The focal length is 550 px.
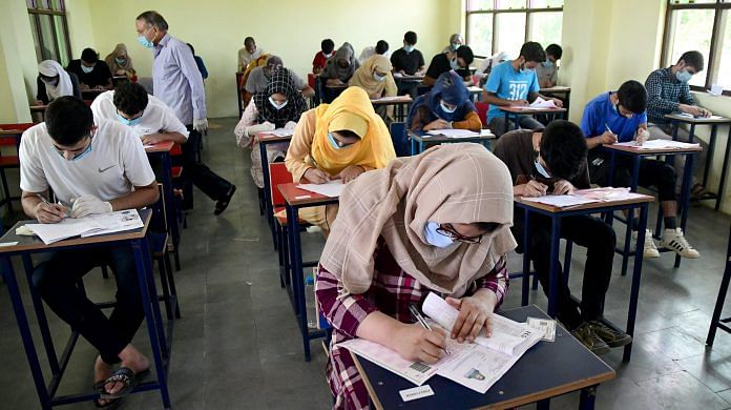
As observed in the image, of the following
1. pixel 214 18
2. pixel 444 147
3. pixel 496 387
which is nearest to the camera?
pixel 496 387

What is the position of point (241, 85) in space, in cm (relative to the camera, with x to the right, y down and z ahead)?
(-198, -189, 870)

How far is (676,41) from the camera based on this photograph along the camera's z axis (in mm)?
5344

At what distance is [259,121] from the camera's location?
459cm

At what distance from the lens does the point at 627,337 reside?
7.98 feet

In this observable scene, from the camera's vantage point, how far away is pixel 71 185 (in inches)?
93.2

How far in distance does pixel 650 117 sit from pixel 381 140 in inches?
120

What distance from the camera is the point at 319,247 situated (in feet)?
12.9

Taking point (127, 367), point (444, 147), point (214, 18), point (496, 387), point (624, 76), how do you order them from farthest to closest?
point (214, 18)
point (624, 76)
point (127, 367)
point (444, 147)
point (496, 387)

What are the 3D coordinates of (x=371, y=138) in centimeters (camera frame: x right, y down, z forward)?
(3, -36, 294)

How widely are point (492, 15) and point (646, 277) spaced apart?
7222mm

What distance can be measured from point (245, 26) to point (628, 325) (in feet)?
28.6

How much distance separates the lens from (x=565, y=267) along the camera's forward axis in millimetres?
2971

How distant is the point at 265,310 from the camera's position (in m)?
3.03

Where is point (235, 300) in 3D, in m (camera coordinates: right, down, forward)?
(-0.75, 0.55, 3.16)

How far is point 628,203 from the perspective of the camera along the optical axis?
2.39 metres

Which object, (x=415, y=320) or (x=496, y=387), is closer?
(x=496, y=387)

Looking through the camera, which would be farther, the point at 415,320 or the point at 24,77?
the point at 24,77

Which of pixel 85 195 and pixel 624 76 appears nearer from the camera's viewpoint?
pixel 85 195

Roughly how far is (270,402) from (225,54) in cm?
849

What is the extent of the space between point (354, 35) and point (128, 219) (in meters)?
8.84

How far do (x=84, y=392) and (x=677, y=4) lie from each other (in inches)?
228

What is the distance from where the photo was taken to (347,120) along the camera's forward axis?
271 cm
